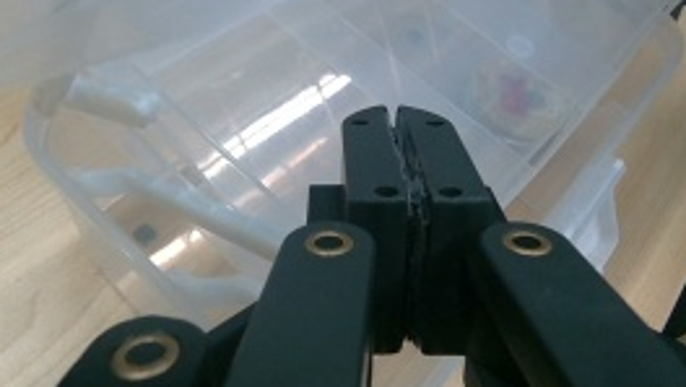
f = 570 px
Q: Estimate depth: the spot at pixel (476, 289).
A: About 7.8 cm
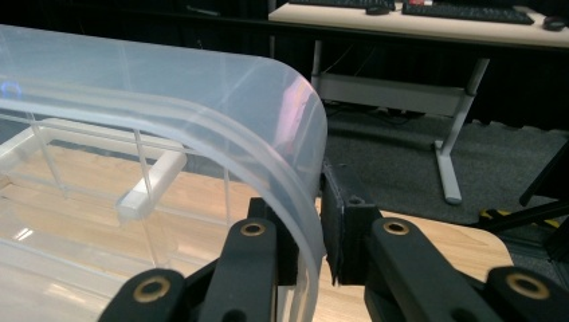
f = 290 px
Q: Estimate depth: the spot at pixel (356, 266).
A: About 7.6 cm
